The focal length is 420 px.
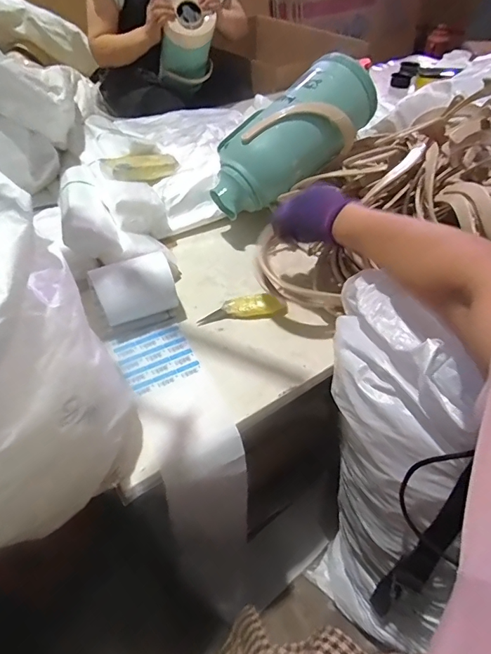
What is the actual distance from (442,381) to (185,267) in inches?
19.16

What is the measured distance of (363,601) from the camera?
769mm

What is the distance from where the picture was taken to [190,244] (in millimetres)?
814

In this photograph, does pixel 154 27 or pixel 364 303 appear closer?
pixel 364 303

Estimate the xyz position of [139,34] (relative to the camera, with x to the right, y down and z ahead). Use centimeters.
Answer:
(-30.1, -83.3, 116.8)

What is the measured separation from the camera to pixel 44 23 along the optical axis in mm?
1533

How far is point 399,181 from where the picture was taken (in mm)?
720

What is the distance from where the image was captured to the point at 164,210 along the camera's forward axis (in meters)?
0.81

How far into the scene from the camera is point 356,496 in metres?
0.62

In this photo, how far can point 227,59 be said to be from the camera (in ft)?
4.68

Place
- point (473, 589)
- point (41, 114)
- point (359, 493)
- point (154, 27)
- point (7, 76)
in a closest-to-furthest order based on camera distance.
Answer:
1. point (473, 589)
2. point (359, 493)
3. point (7, 76)
4. point (41, 114)
5. point (154, 27)

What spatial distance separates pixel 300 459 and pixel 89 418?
587 mm

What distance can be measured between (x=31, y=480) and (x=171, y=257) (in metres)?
0.45

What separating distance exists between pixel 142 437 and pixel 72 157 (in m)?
0.69

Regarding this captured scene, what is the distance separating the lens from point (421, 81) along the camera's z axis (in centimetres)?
130.5

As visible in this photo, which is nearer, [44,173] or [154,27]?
[44,173]

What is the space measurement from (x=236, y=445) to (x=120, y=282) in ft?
0.97

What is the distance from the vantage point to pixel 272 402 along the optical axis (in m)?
0.59

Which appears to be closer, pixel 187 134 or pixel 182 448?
pixel 182 448

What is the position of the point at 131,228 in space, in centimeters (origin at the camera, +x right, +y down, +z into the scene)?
(-21.1, -18.2, 77.1)

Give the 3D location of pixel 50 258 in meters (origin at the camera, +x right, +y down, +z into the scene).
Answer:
(-0.220, -0.077, 0.474)

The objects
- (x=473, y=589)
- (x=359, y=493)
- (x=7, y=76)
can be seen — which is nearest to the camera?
(x=473, y=589)

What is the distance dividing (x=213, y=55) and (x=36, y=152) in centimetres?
90.0
